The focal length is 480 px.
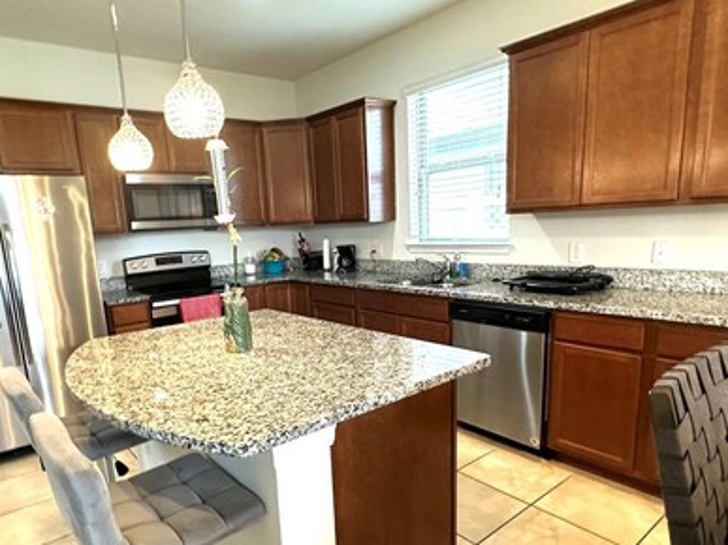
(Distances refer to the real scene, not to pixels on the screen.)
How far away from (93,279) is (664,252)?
337cm

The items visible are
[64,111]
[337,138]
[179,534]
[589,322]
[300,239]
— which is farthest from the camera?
[300,239]

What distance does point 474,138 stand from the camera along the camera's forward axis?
140 inches

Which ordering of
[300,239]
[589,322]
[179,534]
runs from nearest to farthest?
[179,534] < [589,322] < [300,239]

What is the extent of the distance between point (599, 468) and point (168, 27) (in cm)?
388

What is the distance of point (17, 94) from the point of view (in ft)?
11.1

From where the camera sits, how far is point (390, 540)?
144cm

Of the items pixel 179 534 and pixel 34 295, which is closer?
pixel 179 534

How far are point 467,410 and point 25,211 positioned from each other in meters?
2.96

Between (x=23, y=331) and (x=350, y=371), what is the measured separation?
8.10 feet

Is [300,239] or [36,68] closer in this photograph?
[36,68]

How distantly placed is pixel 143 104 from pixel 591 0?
3.22 meters

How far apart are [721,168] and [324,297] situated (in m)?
2.66

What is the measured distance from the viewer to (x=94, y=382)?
1359mm

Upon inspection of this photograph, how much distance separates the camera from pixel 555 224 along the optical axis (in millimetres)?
3102

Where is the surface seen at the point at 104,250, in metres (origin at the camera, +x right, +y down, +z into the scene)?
(-2.14, -0.16, 3.78)

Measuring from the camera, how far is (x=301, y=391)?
122 centimetres

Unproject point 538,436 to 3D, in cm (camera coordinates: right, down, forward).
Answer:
(95, 92, 267)

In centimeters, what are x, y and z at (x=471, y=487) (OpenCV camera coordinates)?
(53, 111, 241)

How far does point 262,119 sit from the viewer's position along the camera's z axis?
15.7 ft

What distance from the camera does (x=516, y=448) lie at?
283 centimetres

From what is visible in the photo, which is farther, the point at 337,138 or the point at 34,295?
the point at 337,138

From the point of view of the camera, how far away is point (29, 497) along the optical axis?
7.59ft
